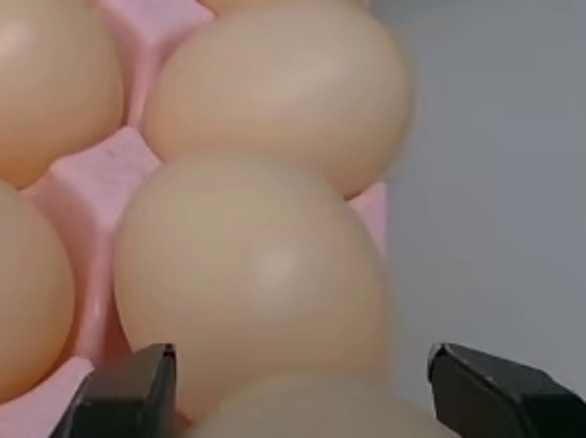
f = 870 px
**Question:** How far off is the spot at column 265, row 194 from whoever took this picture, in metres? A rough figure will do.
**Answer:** about 0.12 metres

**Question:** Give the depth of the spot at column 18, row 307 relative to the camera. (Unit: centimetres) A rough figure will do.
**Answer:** about 12 centimetres

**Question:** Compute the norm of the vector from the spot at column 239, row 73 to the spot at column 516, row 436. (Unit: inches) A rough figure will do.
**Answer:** about 3 inches

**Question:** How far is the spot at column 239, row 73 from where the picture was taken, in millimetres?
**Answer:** about 141 millimetres

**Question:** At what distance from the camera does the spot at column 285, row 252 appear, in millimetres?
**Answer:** about 116 millimetres

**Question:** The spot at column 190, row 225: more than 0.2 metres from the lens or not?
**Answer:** no

